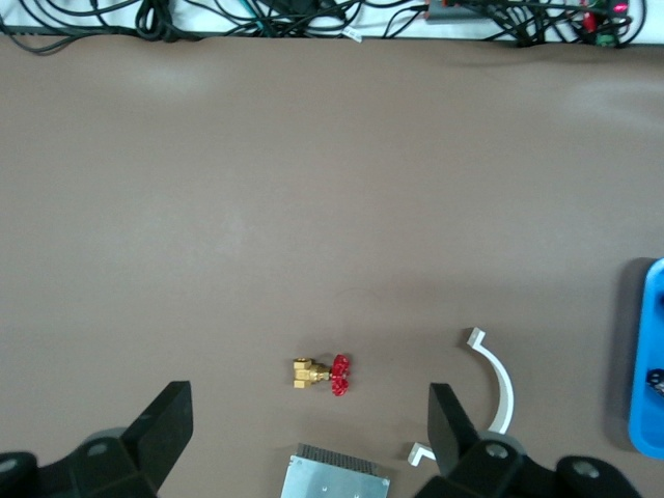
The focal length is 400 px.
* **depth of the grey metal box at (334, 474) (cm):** 50.6
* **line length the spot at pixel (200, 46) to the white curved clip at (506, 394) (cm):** 63.2
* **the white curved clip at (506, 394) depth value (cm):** 52.2
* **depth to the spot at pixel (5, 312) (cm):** 55.3
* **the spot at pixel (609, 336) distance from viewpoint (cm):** 54.6
